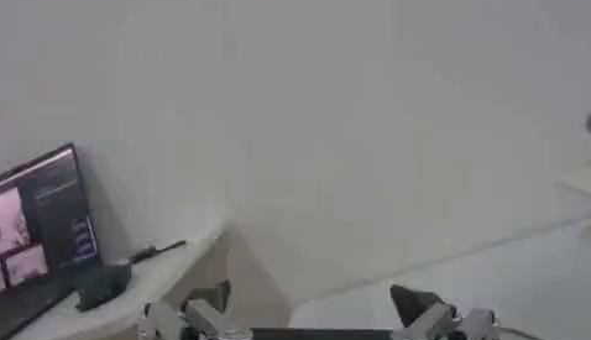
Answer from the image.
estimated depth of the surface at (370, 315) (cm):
64.7
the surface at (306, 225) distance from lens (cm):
75.1
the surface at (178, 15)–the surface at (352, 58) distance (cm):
30.7
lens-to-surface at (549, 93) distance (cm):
62.9
